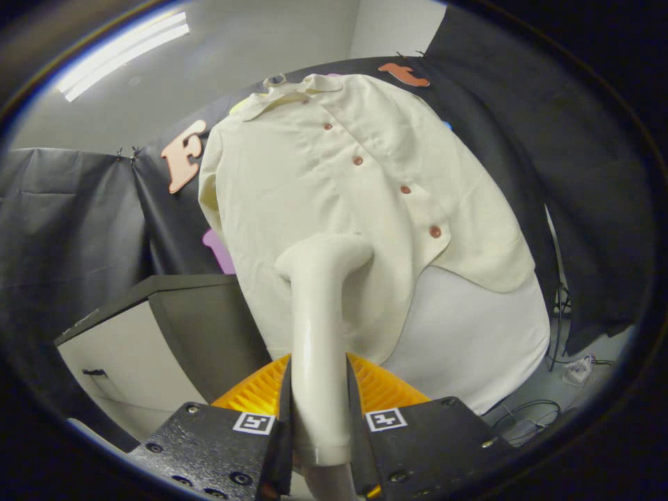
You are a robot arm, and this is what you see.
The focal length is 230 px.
shirt position in the image ... (345, 202)
the cabinet seen at (151, 334) depth (from camera) ... 139 mm
